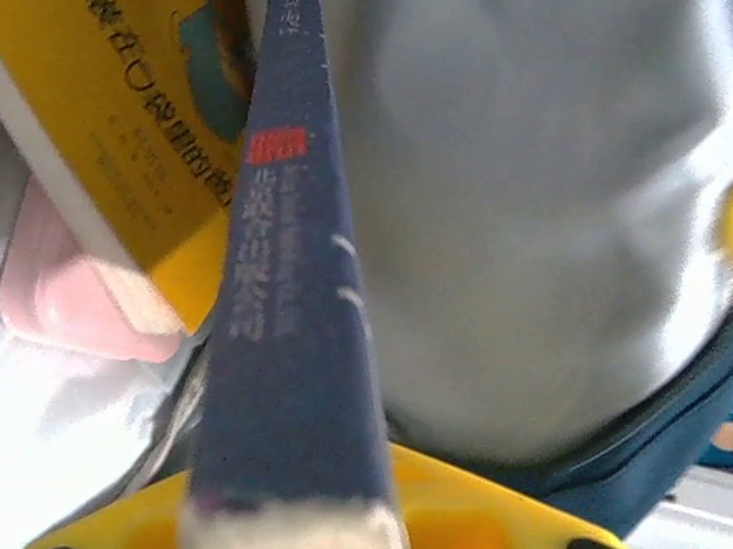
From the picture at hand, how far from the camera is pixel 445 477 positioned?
0.265 ft

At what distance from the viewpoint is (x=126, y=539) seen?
6.5cm

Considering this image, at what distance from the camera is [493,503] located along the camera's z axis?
0.07 meters

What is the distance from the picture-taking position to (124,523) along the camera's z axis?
6.8 cm

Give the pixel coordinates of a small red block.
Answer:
(275, 147)

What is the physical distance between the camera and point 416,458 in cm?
8.6

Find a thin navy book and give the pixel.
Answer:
[288,331]

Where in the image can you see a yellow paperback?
(113, 118)
